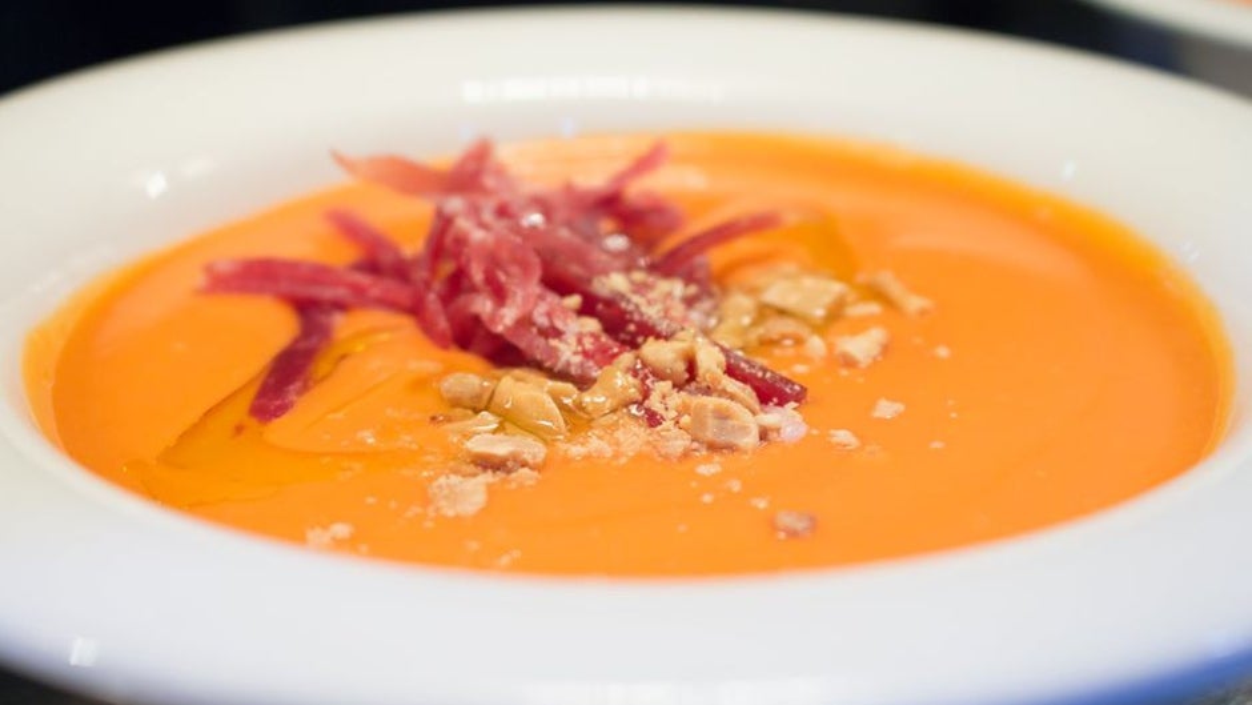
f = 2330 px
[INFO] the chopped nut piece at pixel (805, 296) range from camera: 11.9 inches
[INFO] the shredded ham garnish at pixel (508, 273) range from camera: 11.6 inches
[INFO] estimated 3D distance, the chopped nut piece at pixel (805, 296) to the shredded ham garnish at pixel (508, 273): 1.5 inches
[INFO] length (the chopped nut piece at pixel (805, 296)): 0.4 inches
